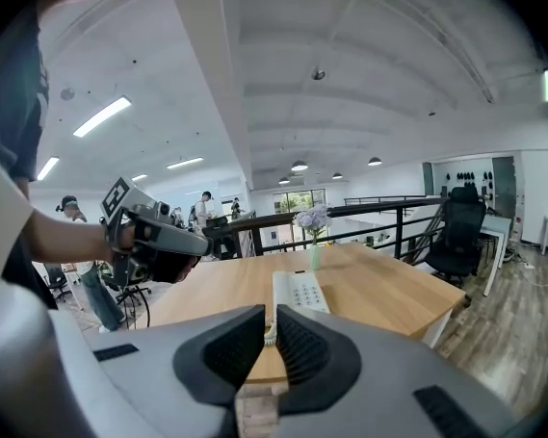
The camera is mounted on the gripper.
- What's the distance between the point at (372, 186) and the point at (378, 183)? Report lengths in m. Tell me briefly.
- Somewhere around 0.31 m.
- Quick one: depth of the point at (384, 284)? Report lengths in m. Answer in a sentence.
- The depth is 0.45 m.
- Please give distance of the point at (343, 171) from the point at (384, 284). Report lengths in m. Tell me briefly.
- 7.40 m or so.
- For the log: distance between the point at (216, 101) and the point at (325, 330)? Report lengths in m. Answer in a sentence.
- It comes to 1.69 m.
